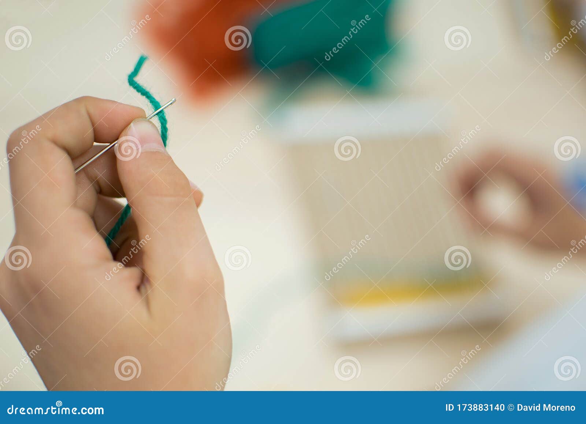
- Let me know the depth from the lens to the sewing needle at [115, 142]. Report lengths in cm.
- 19.6 cm or so.
